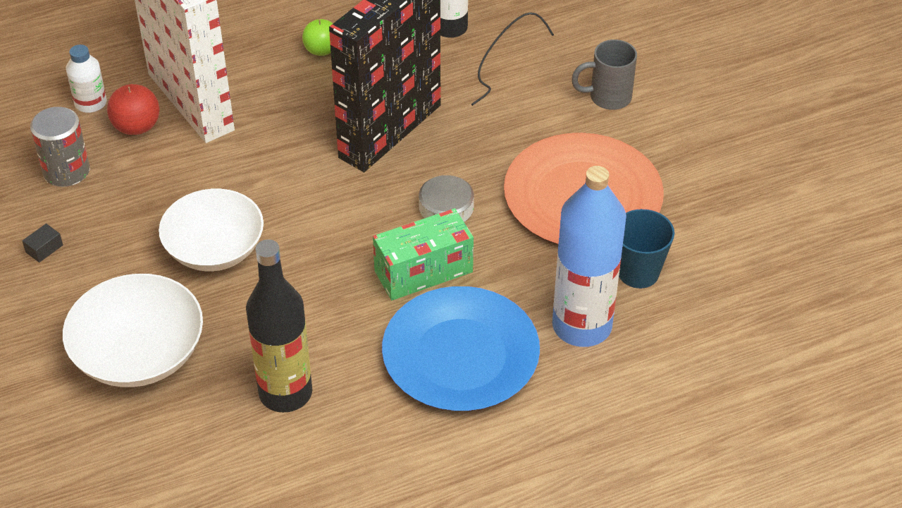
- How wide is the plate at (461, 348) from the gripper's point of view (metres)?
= 0.22
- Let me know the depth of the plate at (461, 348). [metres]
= 2.27
